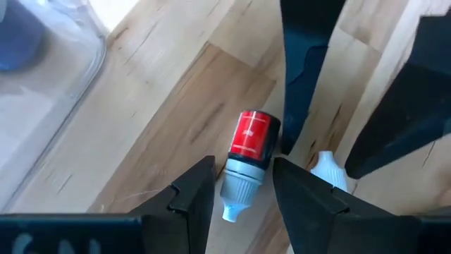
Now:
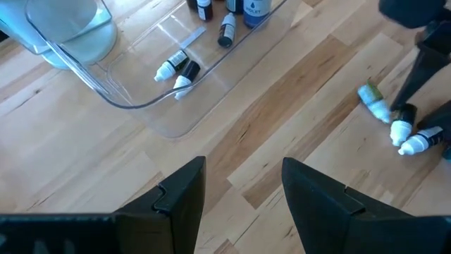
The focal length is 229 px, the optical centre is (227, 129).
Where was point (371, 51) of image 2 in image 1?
hidden
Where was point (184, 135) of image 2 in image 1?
out of view
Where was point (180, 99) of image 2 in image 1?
out of view
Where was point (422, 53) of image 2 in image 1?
moved
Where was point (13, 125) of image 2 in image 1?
out of view
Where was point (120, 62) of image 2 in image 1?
out of view
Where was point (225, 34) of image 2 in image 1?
out of view
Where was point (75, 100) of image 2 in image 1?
out of view
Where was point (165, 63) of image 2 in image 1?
out of view
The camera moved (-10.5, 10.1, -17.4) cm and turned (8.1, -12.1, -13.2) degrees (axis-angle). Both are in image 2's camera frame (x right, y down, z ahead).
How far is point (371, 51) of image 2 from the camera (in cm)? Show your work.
Match in image 1: hidden, so can't triangulate
Depth ≈ 29.7 cm
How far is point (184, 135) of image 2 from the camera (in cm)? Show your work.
Match in image 1: out of view, so can't triangulate
Depth ≈ 26.7 cm
